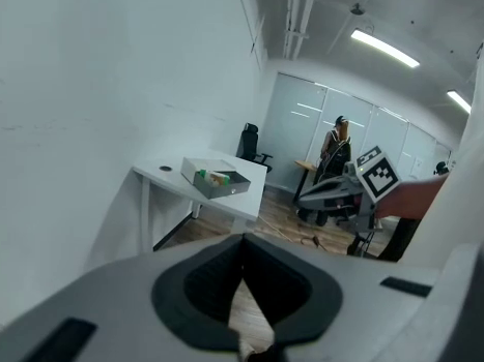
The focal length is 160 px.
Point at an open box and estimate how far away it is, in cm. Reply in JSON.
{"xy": [227, 188], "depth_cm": 60.0}
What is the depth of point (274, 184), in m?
3.212
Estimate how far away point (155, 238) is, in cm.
94.1
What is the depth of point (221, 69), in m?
1.153
